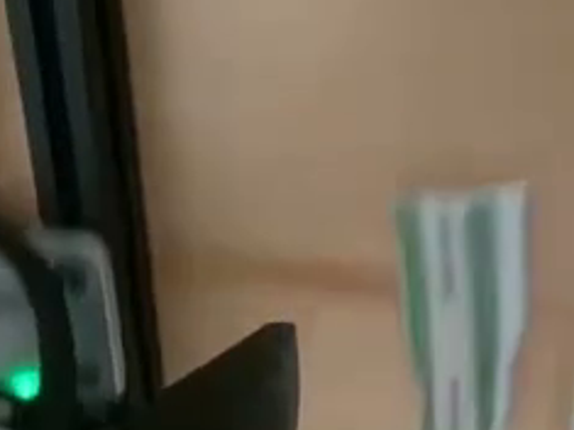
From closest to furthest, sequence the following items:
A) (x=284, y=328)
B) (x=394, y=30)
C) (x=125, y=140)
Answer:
(x=284, y=328), (x=394, y=30), (x=125, y=140)

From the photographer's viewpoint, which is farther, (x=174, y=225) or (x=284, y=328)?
(x=174, y=225)

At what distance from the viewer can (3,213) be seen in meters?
0.249

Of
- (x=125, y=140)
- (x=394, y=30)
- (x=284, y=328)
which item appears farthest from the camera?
(x=125, y=140)

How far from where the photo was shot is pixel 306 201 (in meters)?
0.218

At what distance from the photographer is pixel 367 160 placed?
0.680ft

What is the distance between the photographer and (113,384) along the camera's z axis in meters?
0.241

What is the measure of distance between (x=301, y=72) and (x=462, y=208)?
0.055 meters

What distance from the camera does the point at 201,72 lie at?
8.40 inches

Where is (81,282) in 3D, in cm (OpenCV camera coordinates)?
(-5.3, 1.8, 21.9)

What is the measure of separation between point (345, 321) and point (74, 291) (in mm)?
74

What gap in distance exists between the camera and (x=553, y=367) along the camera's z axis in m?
0.212

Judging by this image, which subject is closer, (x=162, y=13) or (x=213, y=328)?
(x=162, y=13)

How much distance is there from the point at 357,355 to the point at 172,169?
0.075 m

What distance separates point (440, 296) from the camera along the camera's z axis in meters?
0.215

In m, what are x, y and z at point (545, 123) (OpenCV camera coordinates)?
(0.064, -0.023, 0.187)

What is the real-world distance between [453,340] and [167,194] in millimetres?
91

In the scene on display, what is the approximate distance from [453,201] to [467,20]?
0.047 m

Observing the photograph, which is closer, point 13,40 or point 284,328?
point 284,328

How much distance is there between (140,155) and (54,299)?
4.5 centimetres

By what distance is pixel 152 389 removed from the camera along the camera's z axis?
0.818 feet

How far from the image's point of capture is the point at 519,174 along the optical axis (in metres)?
0.195

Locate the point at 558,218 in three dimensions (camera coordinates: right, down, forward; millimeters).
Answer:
(70, 1, 196)
